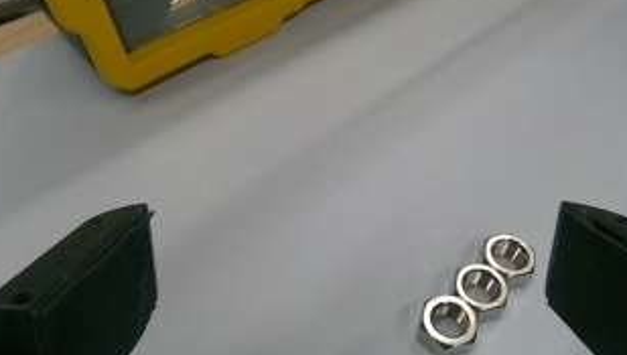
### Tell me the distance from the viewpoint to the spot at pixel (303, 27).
about 33.6 cm

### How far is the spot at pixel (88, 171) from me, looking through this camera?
about 24.7 cm

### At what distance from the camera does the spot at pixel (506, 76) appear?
about 28.7 cm

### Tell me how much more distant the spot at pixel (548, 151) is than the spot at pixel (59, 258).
about 17.2 cm

